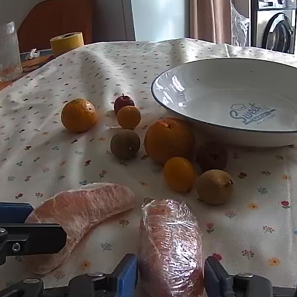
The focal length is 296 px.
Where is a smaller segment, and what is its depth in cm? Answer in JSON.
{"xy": [170, 246], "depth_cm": 13.7}
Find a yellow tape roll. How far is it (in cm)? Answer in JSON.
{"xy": [66, 43], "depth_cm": 59.4}
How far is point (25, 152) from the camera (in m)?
0.290
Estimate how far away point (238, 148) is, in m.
0.264
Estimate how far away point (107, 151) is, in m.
0.272
